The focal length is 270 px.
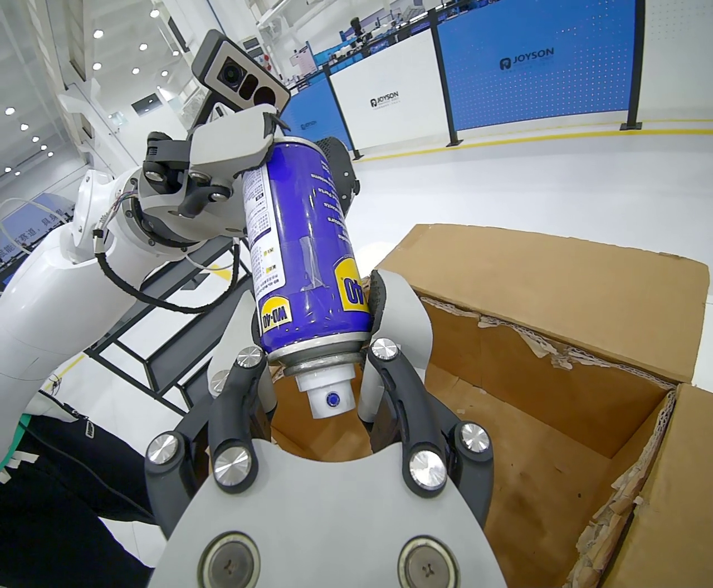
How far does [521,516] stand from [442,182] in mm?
2494

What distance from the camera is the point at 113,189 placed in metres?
0.214

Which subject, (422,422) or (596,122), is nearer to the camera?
(422,422)

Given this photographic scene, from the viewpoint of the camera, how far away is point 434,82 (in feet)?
8.566

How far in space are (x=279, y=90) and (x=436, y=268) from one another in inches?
9.49

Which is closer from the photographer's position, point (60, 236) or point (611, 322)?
point (611, 322)

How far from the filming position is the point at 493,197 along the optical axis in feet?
6.128

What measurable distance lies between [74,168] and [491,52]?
653.1 centimetres

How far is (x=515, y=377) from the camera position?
29.0 centimetres

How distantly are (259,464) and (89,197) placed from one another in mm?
284

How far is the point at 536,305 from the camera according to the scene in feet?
0.778

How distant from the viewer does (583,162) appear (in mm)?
1757

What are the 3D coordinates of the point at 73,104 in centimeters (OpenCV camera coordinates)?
(-451.4, -314.7, 409.7)

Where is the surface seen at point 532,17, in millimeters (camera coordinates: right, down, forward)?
(1486, -2128, 1811)

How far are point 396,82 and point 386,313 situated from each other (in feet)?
11.909

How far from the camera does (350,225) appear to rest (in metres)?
2.412

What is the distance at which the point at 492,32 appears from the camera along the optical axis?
204.1 cm

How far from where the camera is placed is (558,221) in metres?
1.462

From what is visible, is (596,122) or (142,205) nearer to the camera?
(142,205)

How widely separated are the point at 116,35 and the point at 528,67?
5932 mm

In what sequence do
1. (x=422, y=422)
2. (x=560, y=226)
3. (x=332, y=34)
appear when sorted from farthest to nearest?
(x=332, y=34), (x=560, y=226), (x=422, y=422)

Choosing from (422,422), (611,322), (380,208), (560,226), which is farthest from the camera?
(380,208)

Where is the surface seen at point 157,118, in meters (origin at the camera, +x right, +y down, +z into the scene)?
(-3.352, -3.116, 4.656)
